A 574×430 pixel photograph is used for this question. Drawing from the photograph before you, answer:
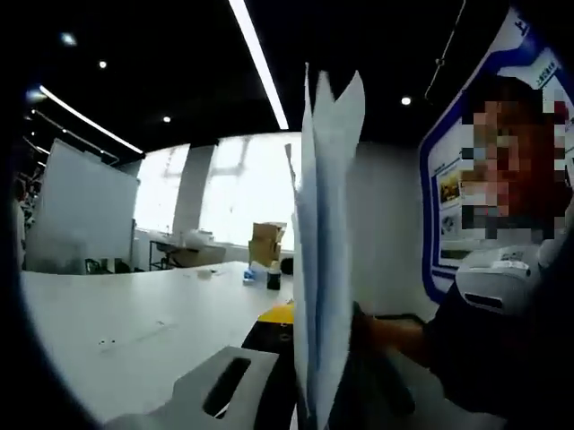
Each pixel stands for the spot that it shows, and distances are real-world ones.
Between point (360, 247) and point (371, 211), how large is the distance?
1.668ft

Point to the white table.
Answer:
(134, 322)

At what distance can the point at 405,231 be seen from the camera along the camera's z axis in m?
2.354

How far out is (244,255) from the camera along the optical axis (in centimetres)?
248.2

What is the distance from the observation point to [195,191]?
277.7 centimetres

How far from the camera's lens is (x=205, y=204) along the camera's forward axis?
8.931 ft

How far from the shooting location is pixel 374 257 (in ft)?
7.726

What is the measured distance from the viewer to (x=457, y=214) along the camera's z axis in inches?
57.66

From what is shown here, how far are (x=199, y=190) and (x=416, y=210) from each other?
338.3 centimetres

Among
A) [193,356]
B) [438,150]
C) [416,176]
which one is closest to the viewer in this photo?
[193,356]

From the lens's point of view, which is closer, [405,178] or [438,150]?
[438,150]

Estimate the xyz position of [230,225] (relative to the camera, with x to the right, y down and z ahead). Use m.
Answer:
(-1.088, 0.143, 2.622)

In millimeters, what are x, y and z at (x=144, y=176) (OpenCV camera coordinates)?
(-3553, -860, 3021)

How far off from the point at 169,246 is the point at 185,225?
524mm

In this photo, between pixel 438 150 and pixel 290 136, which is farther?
pixel 290 136

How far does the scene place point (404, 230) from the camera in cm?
235.9

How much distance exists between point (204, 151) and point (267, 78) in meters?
2.027

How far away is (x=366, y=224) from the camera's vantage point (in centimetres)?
243.7
